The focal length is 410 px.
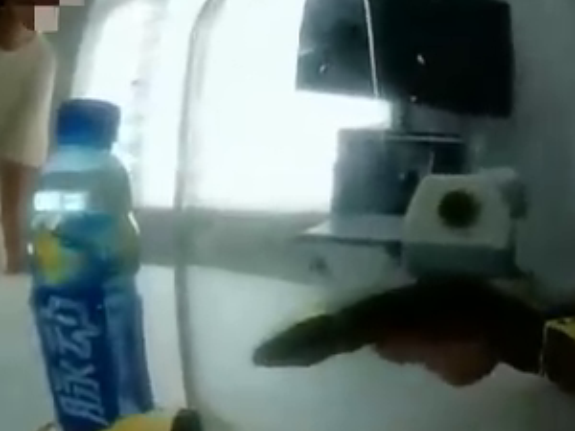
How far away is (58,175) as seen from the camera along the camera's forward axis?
0.613 ft

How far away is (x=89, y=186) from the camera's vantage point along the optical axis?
19.1 cm

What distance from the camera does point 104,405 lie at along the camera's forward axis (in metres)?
0.19

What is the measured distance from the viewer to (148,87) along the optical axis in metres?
1.86

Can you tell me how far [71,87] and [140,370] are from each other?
2.55 m

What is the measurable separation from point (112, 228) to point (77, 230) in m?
0.02

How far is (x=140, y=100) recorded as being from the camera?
73.85 inches

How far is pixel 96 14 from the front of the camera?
2181 mm

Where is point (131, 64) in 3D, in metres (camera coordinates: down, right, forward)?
(-0.784, -0.865, 1.943)

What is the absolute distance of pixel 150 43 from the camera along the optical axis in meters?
1.88

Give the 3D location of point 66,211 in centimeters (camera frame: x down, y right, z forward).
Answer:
(-0.4, -11.4, 18.5)

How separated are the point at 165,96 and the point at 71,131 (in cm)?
173.8

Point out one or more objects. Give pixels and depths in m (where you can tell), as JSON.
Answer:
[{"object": "clear glass dome cover", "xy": [413, 167]}, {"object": "blue Mizone bottle", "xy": [87, 299], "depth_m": 0.188}]

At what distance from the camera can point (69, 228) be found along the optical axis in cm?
18.5

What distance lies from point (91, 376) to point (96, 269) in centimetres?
5.7
